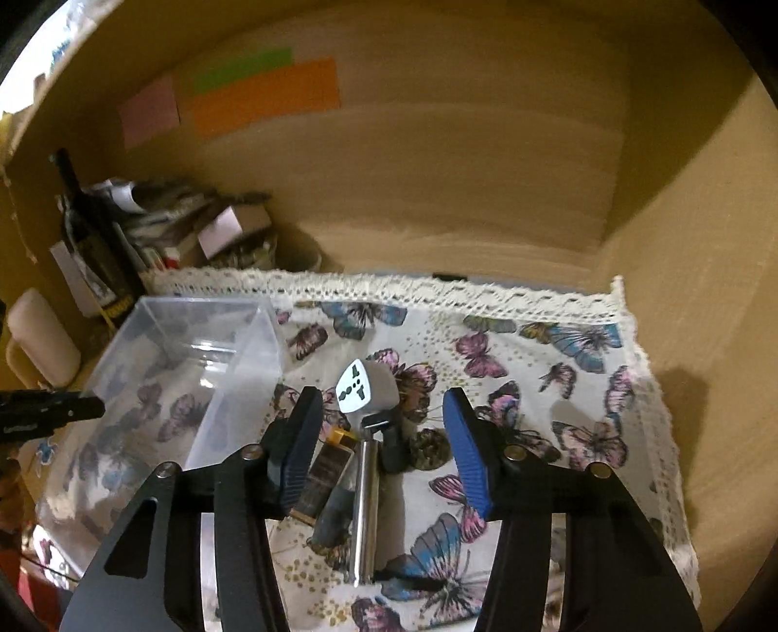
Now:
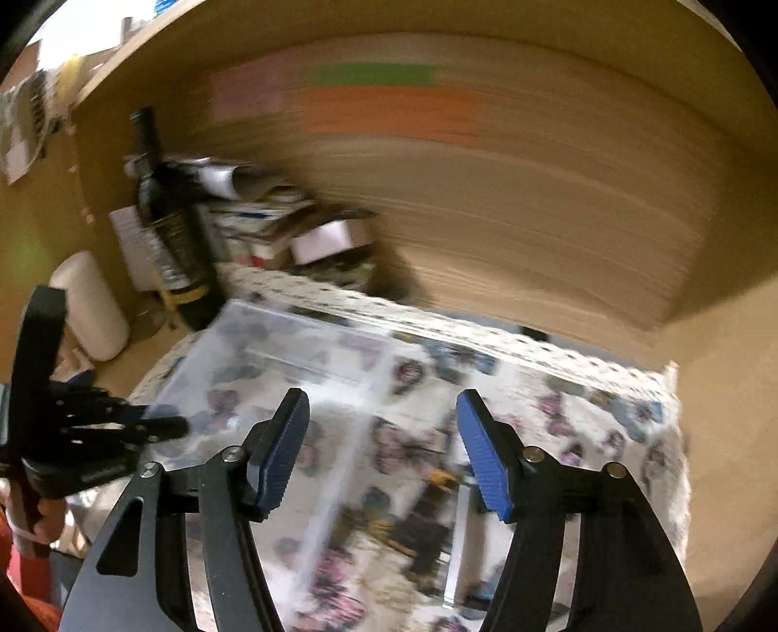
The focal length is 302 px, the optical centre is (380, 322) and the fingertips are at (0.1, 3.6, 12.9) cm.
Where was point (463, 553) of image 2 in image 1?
[370, 519]
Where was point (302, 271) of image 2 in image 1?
[210, 263]
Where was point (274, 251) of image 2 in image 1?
[183, 250]
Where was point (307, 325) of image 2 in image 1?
[216, 311]
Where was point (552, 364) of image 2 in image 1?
[470, 303]
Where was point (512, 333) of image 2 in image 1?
[419, 279]
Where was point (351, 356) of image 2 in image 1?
[255, 331]
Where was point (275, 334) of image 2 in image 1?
[191, 326]
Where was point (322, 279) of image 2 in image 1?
[224, 266]
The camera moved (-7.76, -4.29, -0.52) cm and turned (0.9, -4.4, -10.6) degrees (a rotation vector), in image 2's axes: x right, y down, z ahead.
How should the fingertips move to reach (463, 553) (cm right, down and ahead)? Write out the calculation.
Match in image 1: (370, 519)
Lens distortion: too large to triangulate
Depth by eye: about 17.1 cm
Right of the camera: about 6.2 cm
Down from the camera: about 17.4 cm
Offset = (right, down, depth) - fingertips = (6.2, 17.4, 17.1) - (0.1, 3.6, 12.9) = (6.1, 13.8, 4.2) cm
Between the fingers? no
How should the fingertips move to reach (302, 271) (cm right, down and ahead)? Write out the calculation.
Match in image 1: (210, 263)
Lens distortion: too large to triangulate
Depth by eye: about 35.3 cm
Right of the camera: about -9.5 cm
Down from the camera: about -6.2 cm
Offset = (right, down, depth) - fingertips = (-9.5, -6.2, 35.3) - (0.1, 3.6, 12.9) = (-9.6, -9.8, 22.4) cm
Between the fingers? no
